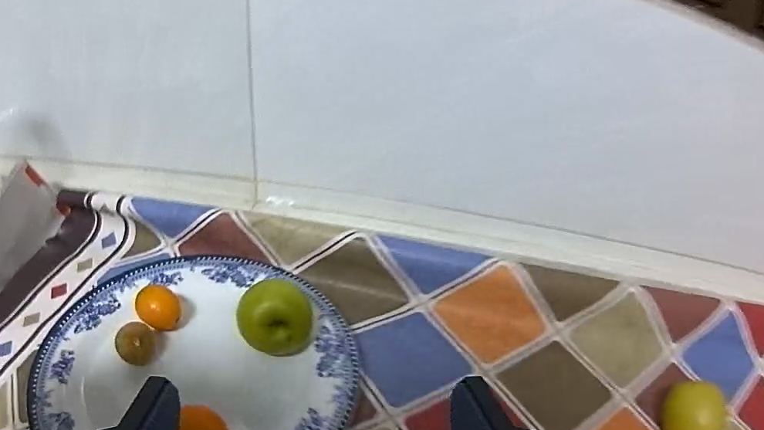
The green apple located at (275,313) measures 1.9 in across.
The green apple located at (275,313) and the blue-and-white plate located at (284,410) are 2.4 in apart.
